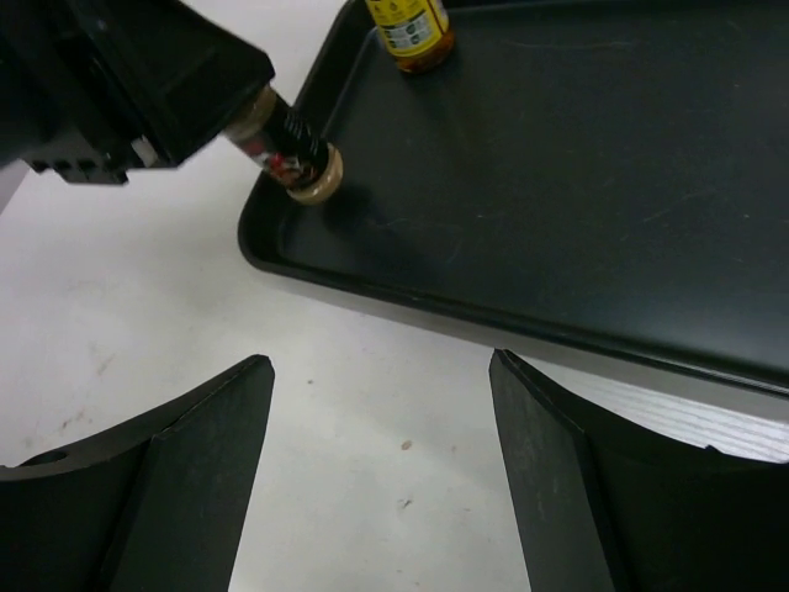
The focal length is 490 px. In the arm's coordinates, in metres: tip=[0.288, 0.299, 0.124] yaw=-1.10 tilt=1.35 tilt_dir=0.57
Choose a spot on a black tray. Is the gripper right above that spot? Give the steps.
Black tray: pixel (580, 185)
Going straight down, the gripper lands at: (474, 425)
Error right in the picture ≈ 0.069 m
Error up in the picture ≈ 0.118 m
Picture right, in the arm's axes = (cos(yaw), sin(yaw)) = (cos(-1.10), sin(-1.10)) = (0.454, -0.891)
Picture up, in the arm's axes = (-sin(yaw), cos(yaw)) = (0.891, 0.454)
Move = error right × picture right + error up × picture up = 0.069 × (0.454, -0.891) + 0.118 × (0.891, 0.454) = (0.136, -0.008) m
Target = tip + move = (0.288, 0.299) + (0.136, -0.008) = (0.424, 0.291) m
Length of the move = √(0.136² + (-0.008)²) = 0.136 m
Lined up (within 0.02 m)? 0.136 ≥ 0.02, so no
